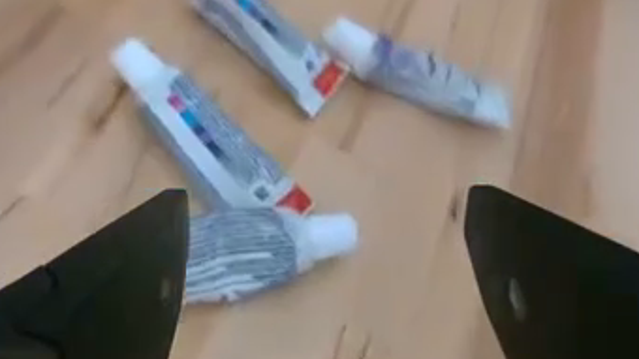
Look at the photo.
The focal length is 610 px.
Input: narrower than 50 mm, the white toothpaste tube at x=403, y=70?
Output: yes
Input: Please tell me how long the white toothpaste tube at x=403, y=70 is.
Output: roughly 10 cm
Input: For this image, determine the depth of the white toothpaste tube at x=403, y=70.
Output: roughly 29 cm
